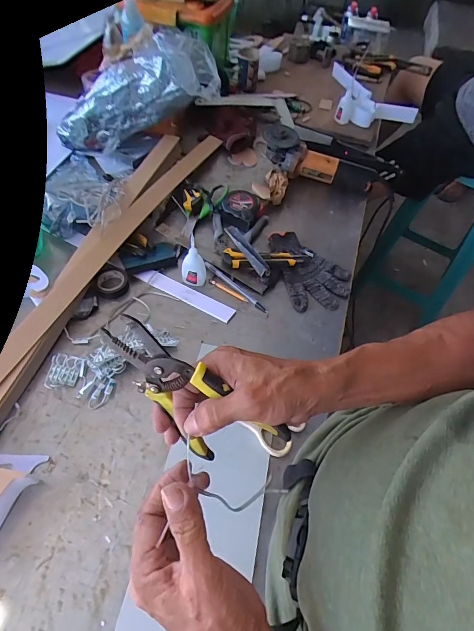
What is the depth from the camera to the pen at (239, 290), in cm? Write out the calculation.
Edges: (204, 261), (266, 310)
Real size across the line of sight ≈ 14.8 cm
Size in pixels = √((266 - 204)² + (310 - 261)²) = 79 px
Focal length ≈ 360 px
Depth = focal length · real size / size in pixels = 360 · 14.8 / 79 = 67.4 cm
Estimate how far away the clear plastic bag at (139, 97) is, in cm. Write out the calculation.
Edges: (57, 132), (211, 52)
Real size across the line of sight ≈ 39.1 cm
Size in pixels = √((211 - 57)² + (132 - 52)²) = 174 px
Depth = focal length · real size / size in pixels = 360 · 39.1 / 174 = 80.9 cm
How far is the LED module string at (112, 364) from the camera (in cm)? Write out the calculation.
Edges: (44, 385), (178, 341)
Real size across the line of sight ≈ 22.0 cm
Size in pixels = √((178 - 44)² + (385 - 341)²) = 141 px
Depth = focal length · real size / size in pixels = 360 · 22.0 / 141 = 56.2 cm
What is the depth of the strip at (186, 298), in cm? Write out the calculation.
Edges: (140, 273), (231, 318)
Real size across the line of sight ≈ 18.8 cm
Size in pixels = √((231 - 140)² + (318 - 273)²) = 102 px
Depth = focal length · real size / size in pixels = 360 · 18.8 / 102 = 66.4 cm
